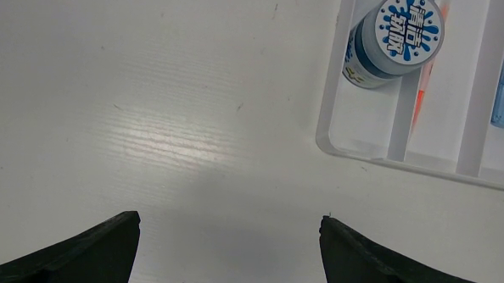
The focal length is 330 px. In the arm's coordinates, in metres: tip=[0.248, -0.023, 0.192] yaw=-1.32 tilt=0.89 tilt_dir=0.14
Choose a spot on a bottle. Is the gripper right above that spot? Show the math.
Bottle: at (400, 35)
Where the gripper would land: (211, 201)
Error right in the picture ≈ 0.149 m
Error up in the picture ≈ 0.139 m
Picture right, in the arm's axes = (cos(yaw), sin(yaw)) = (cos(-1.32), sin(-1.32)) = (0.248, -0.969)
Picture up, in the arm's axes = (-sin(yaw), cos(yaw)) = (0.969, 0.248)
Move = error right × picture right + error up × picture up = 0.149 × (0.248, -0.969) + 0.139 × (0.969, 0.248) = (0.172, -0.110) m
Target = tip + move = (0.248, -0.023) + (0.172, -0.110) = (0.420, -0.133) m
Distance to move = √(0.172² + (-0.110)²) = 0.204 m
Lined up (within 0.02 m)? 0.204 ≥ 0.02, so no
